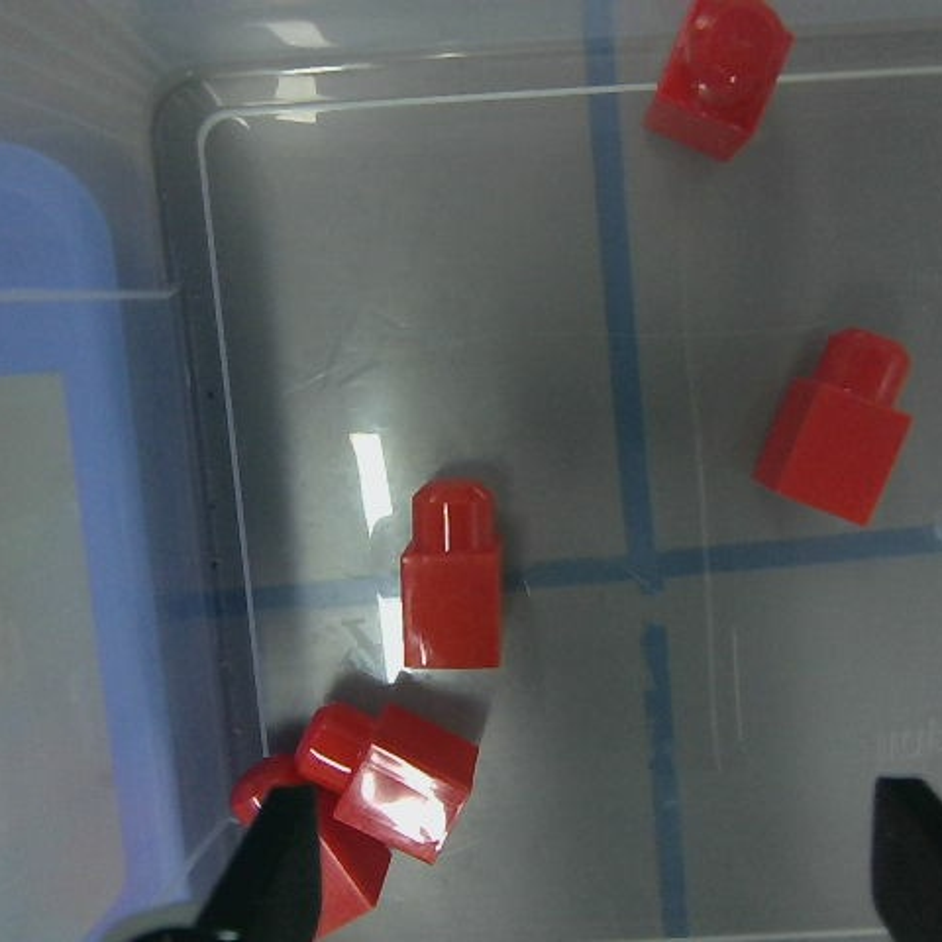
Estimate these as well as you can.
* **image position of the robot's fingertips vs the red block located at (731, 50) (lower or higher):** Lower
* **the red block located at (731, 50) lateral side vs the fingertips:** Right
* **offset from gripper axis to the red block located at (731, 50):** Right by 4.5 cm and up by 16.4 cm
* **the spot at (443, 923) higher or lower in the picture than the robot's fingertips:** Lower
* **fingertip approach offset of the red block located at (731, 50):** 11.1 cm
